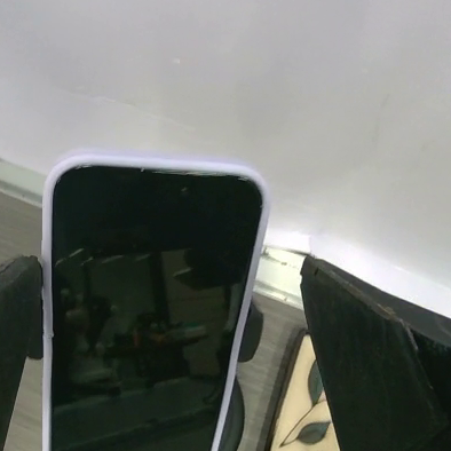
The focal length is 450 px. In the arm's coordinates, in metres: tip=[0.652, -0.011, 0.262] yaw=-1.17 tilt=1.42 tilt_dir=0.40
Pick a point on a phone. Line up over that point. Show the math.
Phone: at (150, 321)
Going straight down, the gripper lands at: (170, 272)
Error right in the picture ≈ -0.007 m
Error up in the picture ≈ -0.011 m
Picture right, in the arm's axes = (cos(yaw), sin(yaw)) = (cos(-1.17), sin(-1.17)) = (0.390, -0.921)
Picture up, in the arm's axes = (-sin(yaw), cos(yaw)) = (0.921, 0.390)
Move = error right · picture right + error up · picture up = -0.007 · (0.390, -0.921) + (-0.011) · (0.921, 0.390) = (-0.013, 0.002) m
Target = tip + move = (0.652, -0.011) + (-0.013, 0.002) = (0.639, -0.009) m
Length of the move = √((-0.013)² + 0.002²) = 0.013 m
Lined up already (within 0.02 m)? 0.013 < 0.02, so yes
